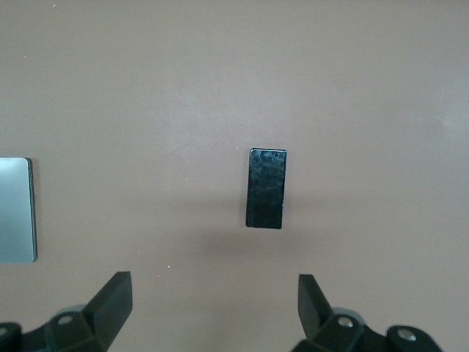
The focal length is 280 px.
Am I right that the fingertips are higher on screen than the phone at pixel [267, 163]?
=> no
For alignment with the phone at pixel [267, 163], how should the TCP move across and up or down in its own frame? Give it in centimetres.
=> right by 7.6 centimetres and up by 4.1 centimetres
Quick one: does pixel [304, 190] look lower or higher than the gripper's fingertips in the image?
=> higher
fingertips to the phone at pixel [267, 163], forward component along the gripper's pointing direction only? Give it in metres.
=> 0.401 metres
